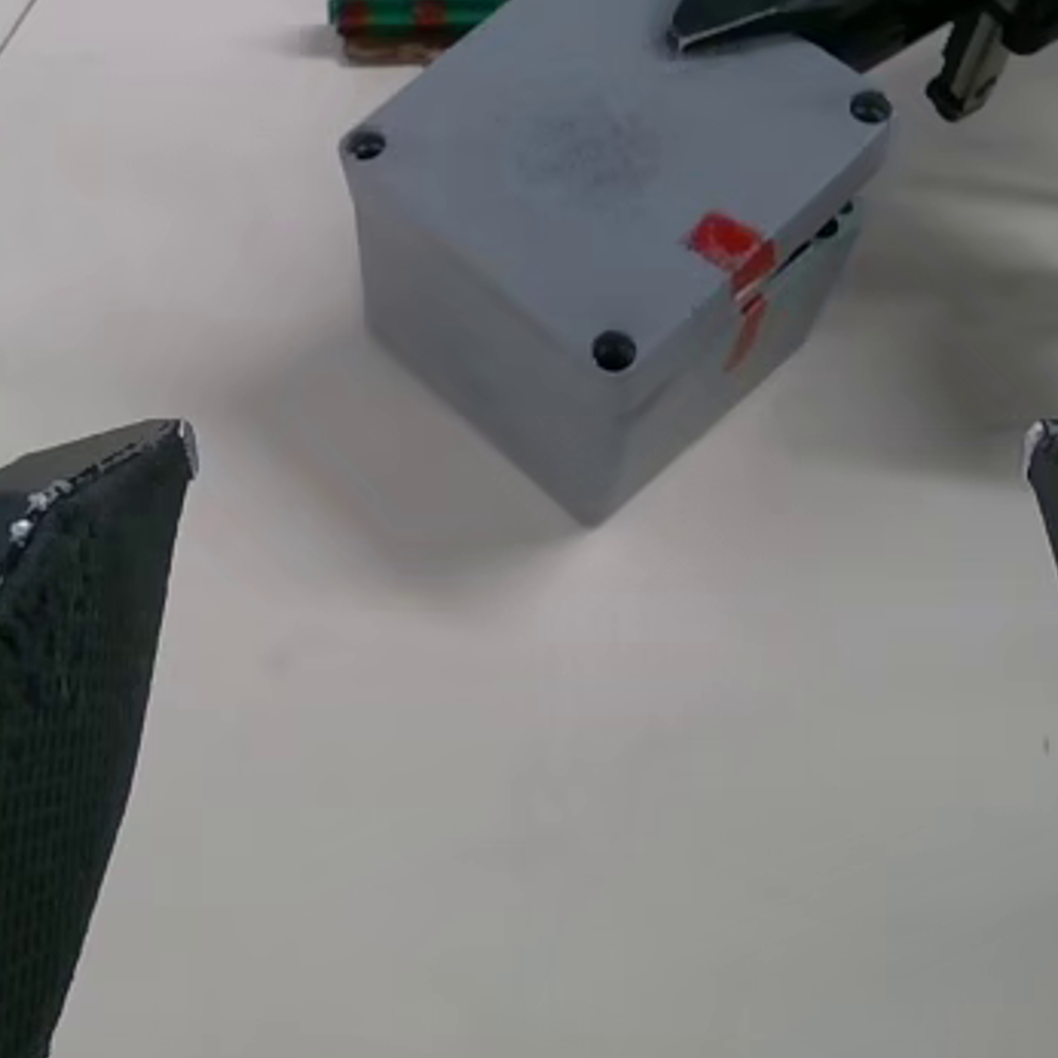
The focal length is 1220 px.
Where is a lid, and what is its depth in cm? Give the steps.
Pixel: (603, 139)
Endpoints: (471, 36), (774, 263)
Span in the image = sqrt((774 - 471)**2 + (263 - 36)**2) = 379 px
Physical span ~ 7.2 cm
Depth = focal length * physical span / span in the image = 1220 * 7.2 / 379 = 23.2 cm
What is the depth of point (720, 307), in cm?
21.0
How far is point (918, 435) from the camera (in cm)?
25.7
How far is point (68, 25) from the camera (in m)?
0.319
